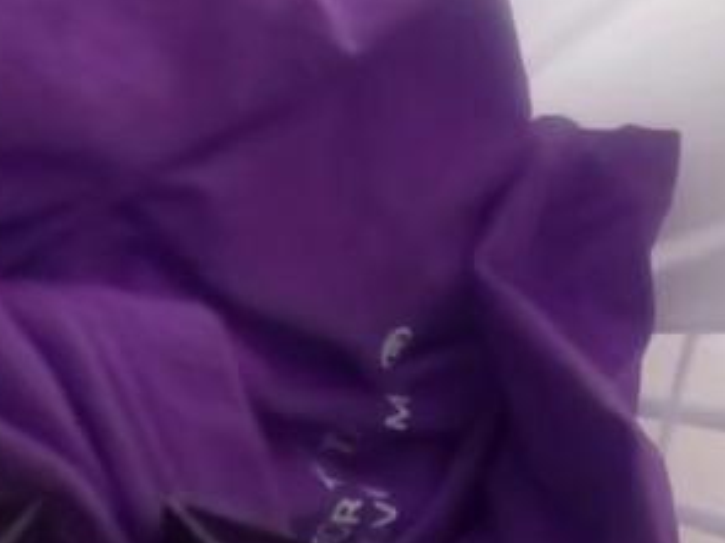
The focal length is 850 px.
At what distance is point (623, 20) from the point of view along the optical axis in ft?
0.60

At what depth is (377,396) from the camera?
0.16 m

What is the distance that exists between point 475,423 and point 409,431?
0.049 ft

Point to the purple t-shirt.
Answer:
(114, 45)

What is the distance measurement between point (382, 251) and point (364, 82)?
3.1 centimetres

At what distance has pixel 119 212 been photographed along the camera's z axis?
0.14 metres

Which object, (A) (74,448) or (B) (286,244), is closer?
(A) (74,448)

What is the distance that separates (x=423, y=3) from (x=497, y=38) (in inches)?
0.75

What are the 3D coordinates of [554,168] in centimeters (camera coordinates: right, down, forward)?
(4.2, -2.2, 17.8)

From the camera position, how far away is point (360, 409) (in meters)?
0.15

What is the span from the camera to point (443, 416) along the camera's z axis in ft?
0.54

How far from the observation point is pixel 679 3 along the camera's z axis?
16.8cm

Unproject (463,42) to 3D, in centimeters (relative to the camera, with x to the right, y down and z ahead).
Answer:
(2.2, -4.5, 16.5)

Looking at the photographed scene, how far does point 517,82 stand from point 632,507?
0.287ft

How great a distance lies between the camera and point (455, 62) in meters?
0.17

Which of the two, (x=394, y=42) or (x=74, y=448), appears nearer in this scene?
(x=74, y=448)

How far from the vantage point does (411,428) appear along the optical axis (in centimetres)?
16.0

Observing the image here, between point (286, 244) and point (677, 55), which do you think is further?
point (677, 55)
